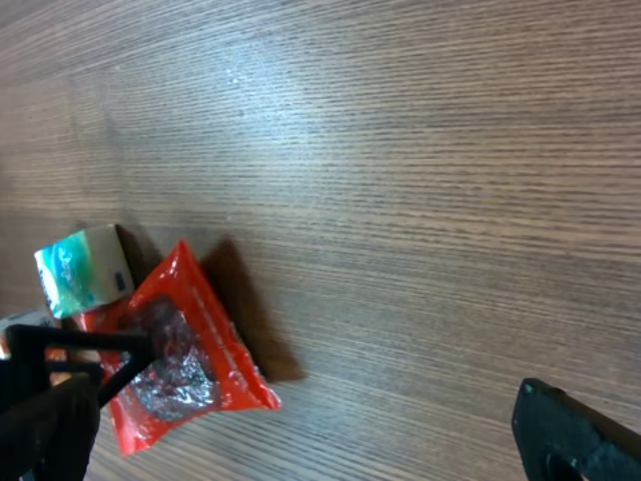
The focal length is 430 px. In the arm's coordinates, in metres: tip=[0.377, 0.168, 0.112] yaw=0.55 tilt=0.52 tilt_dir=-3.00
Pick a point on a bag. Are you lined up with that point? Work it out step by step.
Bag: at (200, 380)
Spot straight below the gripper: (430, 261)
Gap right in the image ~ -0.119 m
Gap up in the image ~ -0.081 m
Image right, in the arm's axes = (cos(yaw), sin(yaw)) = (cos(0.55), sin(0.55)) = (0.853, 0.523)
Image up, in the arm's axes = (-sin(yaw), cos(yaw)) = (-0.523, 0.853)
Move = gap right * image right + gap up * image up = -0.119 * (0.853, 0.523) + (-0.081) * (-0.523, 0.853) = (-0.059, -0.131) m
Goal = tip + move = (0.377, 0.168) + (-0.059, -0.131) = (0.318, 0.037) m
Length of the move = sqrt((-0.059)**2 + (-0.131)**2) = 0.144 m
Lined up (within 0.02 m)? 0.144 >= 0.02, so no
